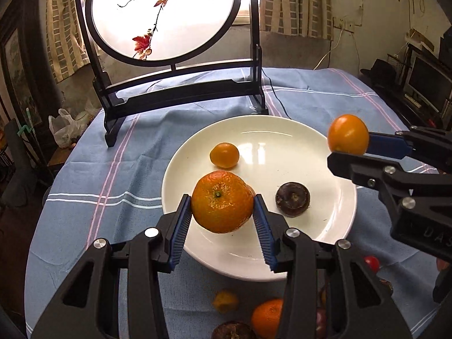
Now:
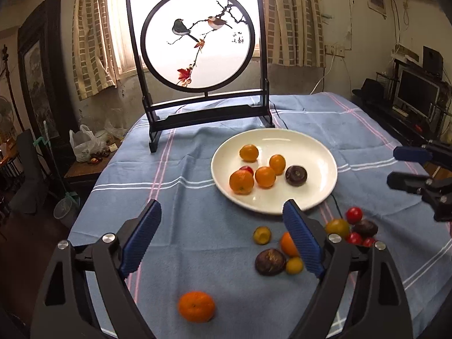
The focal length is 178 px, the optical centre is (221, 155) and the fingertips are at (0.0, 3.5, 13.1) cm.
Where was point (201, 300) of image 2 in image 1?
out of view
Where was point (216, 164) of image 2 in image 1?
[176, 172]
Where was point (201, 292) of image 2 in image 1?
out of view
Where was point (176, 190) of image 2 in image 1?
[119, 212]
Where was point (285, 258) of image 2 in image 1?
[254, 337]
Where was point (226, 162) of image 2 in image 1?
[191, 169]
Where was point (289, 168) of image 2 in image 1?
[282, 187]
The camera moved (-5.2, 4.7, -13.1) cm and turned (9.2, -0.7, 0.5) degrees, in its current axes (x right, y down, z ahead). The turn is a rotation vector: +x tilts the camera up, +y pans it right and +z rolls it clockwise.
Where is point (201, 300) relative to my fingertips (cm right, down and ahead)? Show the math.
Match in image 1: out of view, so can't triangulate
Depth by eye ~ 15.3 cm
Right of the camera ~ -2.3 cm
Down from the camera ~ 16.7 cm
From the fingertips = (right, down, depth) - fingertips = (-2.3, 16.7, 15.3) - (0.0, 3.5, 13.1) = (-2.3, 13.2, 2.2) cm
Between the fingers? no
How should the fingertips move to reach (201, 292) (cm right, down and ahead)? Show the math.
Match in image 1: out of view, so can't triangulate
Depth by eye ~ 17.0 cm
Right of the camera ~ -2.5 cm
Down from the camera ~ 16.8 cm
From the fingertips = (right, down, depth) - fingertips = (-2.5, 16.8, 17.0) - (0.0, 3.5, 13.1) = (-2.5, 13.3, 3.9) cm
Between the fingers? no
